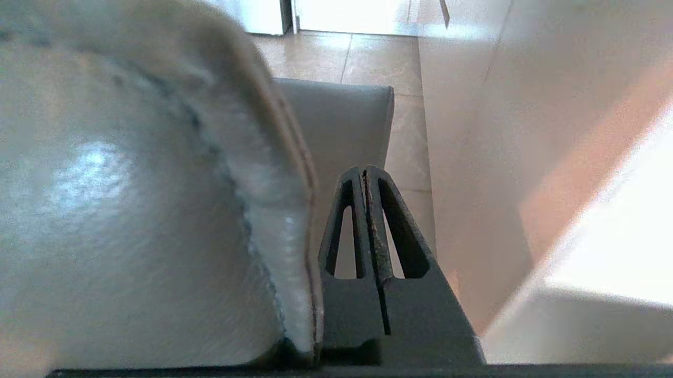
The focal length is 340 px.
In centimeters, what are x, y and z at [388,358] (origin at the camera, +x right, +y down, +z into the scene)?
(0.9, 3.1, 6.2)

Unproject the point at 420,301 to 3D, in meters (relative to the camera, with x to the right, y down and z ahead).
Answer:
(0.018, 0.024, 0.073)

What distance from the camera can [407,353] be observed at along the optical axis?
6.3cm

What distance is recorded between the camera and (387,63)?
140.1 cm

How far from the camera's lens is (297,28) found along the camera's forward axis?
163.6 centimetres

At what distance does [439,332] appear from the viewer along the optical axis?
67 millimetres

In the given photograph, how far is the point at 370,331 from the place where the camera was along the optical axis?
0.068 m

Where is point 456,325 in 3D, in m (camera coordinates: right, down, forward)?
(0.024, 0.028, 0.068)

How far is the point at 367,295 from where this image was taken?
75mm

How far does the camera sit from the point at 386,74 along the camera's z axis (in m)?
1.347

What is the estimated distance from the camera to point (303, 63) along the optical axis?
1.416 m

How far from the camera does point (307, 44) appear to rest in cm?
152.4

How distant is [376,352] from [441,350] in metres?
0.012
